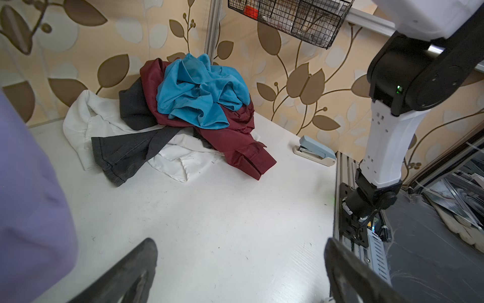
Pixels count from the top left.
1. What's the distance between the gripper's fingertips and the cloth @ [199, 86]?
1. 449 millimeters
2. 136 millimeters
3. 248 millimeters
1
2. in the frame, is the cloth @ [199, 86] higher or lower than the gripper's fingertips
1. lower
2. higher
2
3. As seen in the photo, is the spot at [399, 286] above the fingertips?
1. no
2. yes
1
